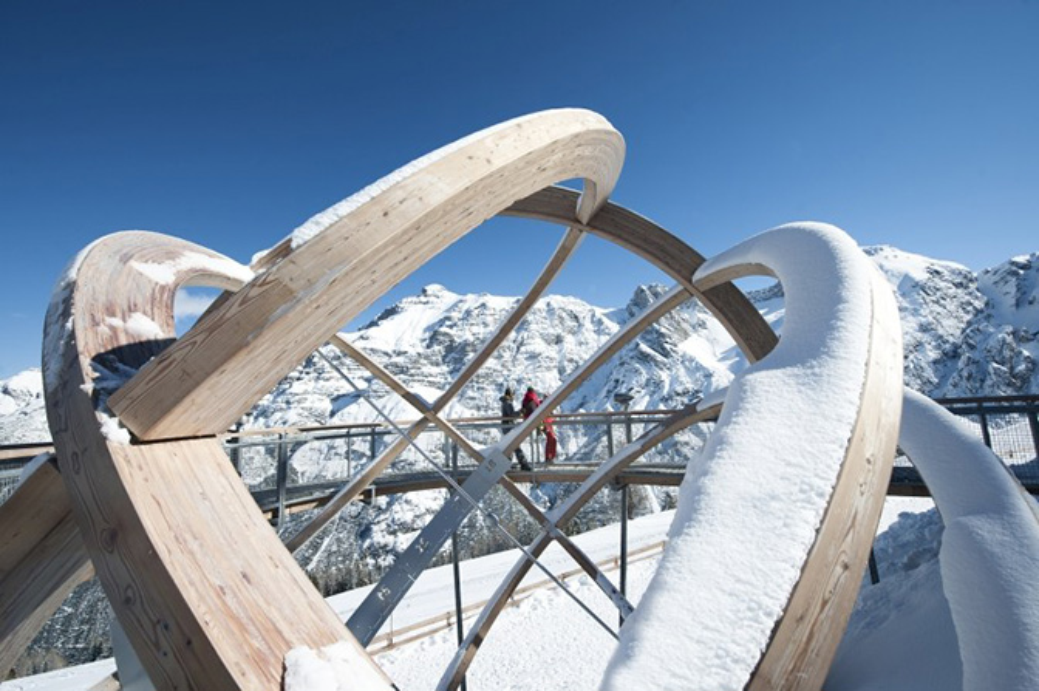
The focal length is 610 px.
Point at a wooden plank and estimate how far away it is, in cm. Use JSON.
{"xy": [359, 268], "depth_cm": 240.3}
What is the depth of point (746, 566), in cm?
196.5
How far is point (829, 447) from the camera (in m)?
2.045
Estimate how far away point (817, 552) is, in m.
1.989
